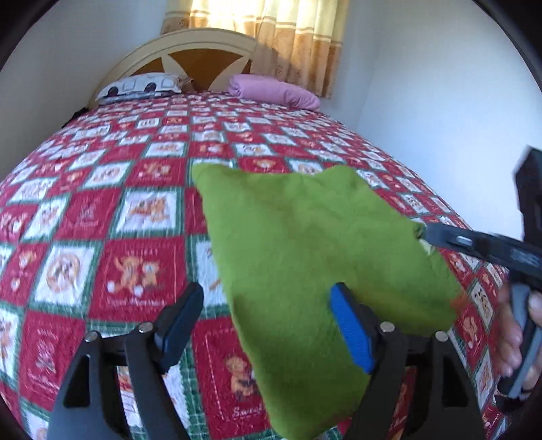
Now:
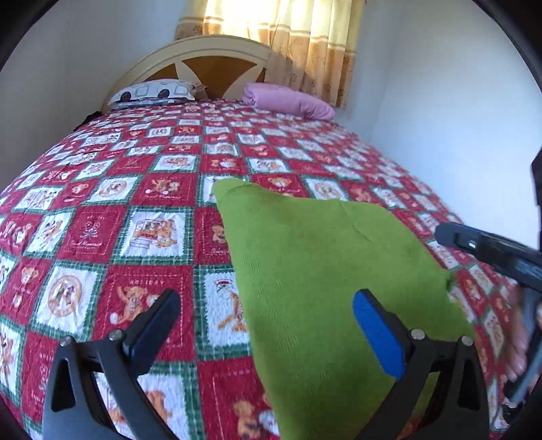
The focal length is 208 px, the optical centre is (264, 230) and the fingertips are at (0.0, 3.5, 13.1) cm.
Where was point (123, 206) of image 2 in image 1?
[117, 189]
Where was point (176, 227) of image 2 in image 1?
[169, 204]
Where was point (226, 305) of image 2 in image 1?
[216, 269]
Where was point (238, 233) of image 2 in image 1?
[219, 213]
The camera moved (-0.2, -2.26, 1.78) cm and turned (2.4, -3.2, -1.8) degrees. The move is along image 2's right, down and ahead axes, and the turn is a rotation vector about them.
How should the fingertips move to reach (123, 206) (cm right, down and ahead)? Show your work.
In image 1: (117, 189)
Lens distortion: too large to triangulate
Depth ~ 23.3 cm
Right of the camera ~ -19.1 cm
Down from the camera ~ -3.3 cm
From the fingertips = (right, down, depth) - fingertips = (-19.1, -3.3, 23.3) - (0.0, 3.5, 13.1) = (-19.1, -6.8, 10.2) cm
If I closed now, would that point be between the fingertips? no
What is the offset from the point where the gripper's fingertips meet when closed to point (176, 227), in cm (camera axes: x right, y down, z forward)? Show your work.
In image 1: (169, 204)
Lens distortion: too large to triangulate
Depth ~ 22.8 cm
Right of the camera ~ -10.2 cm
Down from the camera ~ -0.3 cm
From the fingertips = (right, down, depth) - fingertips = (-10.2, -0.3, 22.8) - (0.0, 3.5, 13.1) = (-10.2, -3.8, 9.7) cm
If I closed now, would that point be between the fingertips? no
